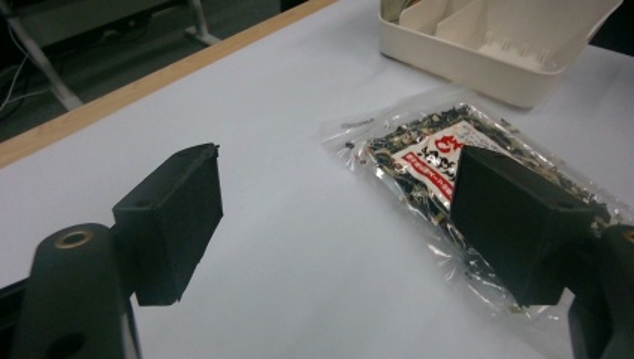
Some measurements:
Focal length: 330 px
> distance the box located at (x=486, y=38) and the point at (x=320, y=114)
About 28.3 cm, straight-line.
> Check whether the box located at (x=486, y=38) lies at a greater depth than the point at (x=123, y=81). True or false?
false
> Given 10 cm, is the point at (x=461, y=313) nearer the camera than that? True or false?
false
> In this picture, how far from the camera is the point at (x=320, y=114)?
Approximately 37.1 cm.
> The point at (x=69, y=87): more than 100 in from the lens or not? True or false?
false
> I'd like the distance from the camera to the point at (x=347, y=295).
The point at (x=347, y=295) sits about 23.6 cm away.
